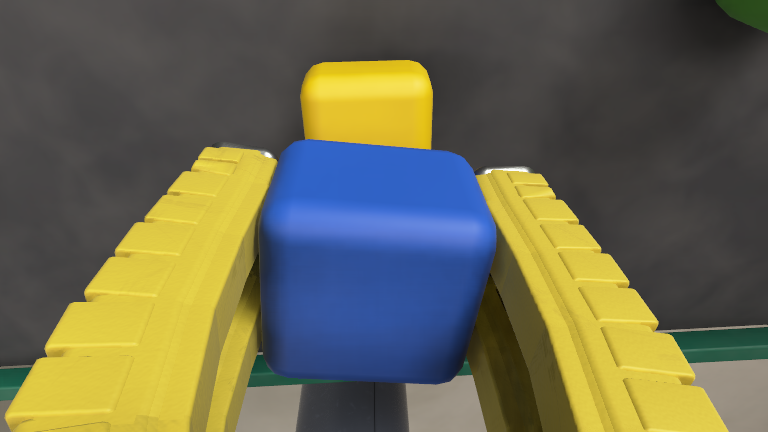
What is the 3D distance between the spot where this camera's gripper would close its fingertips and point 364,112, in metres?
0.084

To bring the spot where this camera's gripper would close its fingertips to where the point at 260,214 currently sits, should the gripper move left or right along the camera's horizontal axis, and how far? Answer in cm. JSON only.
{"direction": "left", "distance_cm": 2.5}

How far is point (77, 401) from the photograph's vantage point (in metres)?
0.064

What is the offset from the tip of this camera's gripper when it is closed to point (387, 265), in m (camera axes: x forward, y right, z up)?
(-0.039, 0.005, -0.007)

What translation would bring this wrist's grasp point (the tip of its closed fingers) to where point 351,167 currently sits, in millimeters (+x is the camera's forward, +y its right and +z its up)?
(-26, -4, 16)

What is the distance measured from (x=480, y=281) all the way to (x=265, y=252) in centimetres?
4.9

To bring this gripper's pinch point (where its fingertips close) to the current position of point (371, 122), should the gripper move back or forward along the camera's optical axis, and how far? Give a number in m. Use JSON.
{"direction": "forward", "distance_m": 0.071}

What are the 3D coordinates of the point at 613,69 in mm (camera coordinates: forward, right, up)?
(266, 125, 80)

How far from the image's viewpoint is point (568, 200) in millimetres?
310

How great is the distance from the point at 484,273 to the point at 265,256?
50 millimetres

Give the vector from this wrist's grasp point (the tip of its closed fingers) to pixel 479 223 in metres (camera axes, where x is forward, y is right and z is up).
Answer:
(-0.039, 0.025, 0.002)

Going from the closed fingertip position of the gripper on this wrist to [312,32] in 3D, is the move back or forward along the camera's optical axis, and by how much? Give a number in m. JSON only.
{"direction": "forward", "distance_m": 0.105}

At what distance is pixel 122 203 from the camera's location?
303 millimetres

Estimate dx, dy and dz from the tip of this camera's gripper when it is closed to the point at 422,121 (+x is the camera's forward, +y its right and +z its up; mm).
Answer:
(73, 21, 46)

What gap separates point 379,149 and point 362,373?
5.9 cm

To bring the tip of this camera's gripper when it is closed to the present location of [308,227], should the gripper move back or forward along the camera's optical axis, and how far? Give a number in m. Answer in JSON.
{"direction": "back", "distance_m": 0.044}

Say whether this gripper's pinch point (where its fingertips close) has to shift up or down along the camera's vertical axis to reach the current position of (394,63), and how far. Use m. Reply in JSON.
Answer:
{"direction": "up", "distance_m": 0.075}

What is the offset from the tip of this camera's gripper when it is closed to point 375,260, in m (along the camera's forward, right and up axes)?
(-0.040, 0.002, -0.006)

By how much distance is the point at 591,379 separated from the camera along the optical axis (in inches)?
3.09

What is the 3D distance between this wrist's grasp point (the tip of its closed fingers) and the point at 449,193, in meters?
0.039
